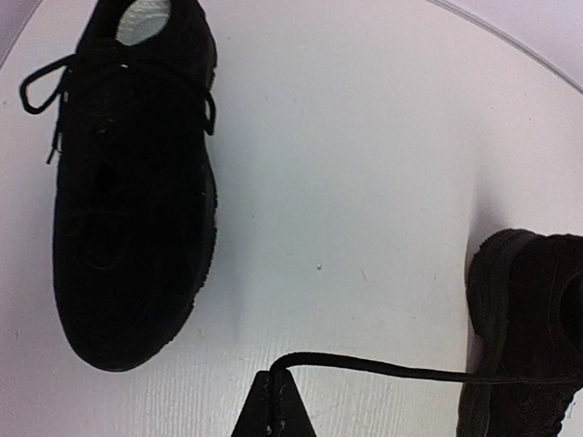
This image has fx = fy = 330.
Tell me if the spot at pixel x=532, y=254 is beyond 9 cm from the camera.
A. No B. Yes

B

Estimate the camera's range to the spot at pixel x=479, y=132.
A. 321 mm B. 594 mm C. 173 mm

A

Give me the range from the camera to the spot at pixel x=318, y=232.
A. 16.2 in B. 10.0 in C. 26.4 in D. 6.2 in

B

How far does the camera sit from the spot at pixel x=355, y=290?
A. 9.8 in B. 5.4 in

A

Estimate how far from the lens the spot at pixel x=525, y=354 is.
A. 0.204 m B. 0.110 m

A

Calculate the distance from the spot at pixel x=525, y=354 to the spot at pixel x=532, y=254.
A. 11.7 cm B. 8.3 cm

B

